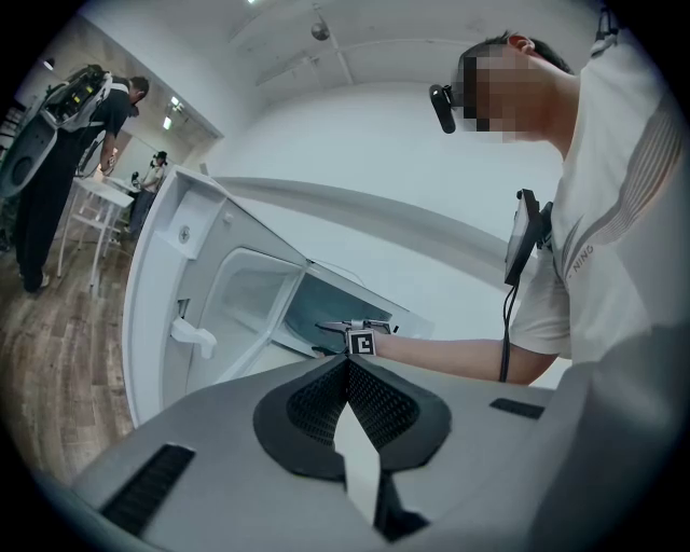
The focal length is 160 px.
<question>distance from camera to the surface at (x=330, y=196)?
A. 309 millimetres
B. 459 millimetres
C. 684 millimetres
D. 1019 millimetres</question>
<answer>D</answer>
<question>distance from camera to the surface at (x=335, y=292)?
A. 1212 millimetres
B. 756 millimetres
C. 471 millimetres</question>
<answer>C</answer>
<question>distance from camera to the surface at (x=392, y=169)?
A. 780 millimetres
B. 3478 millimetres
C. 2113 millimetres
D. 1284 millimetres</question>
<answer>A</answer>
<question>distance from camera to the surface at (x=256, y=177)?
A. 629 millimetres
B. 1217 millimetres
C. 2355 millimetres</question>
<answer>B</answer>
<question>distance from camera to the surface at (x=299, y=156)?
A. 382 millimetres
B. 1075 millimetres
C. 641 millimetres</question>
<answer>B</answer>
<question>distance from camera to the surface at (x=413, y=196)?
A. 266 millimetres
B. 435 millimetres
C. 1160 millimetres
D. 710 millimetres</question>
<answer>D</answer>
